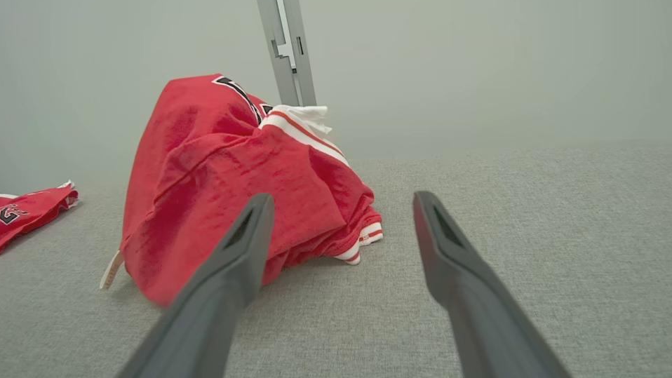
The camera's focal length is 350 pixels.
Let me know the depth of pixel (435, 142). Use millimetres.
763 mm
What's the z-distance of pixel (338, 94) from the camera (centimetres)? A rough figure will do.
74 cm
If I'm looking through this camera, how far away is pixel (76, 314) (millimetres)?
283 mm
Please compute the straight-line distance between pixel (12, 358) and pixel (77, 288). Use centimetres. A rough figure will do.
7 cm
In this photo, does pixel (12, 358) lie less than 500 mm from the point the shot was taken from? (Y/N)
Y
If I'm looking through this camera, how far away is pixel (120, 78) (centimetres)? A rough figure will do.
77 cm
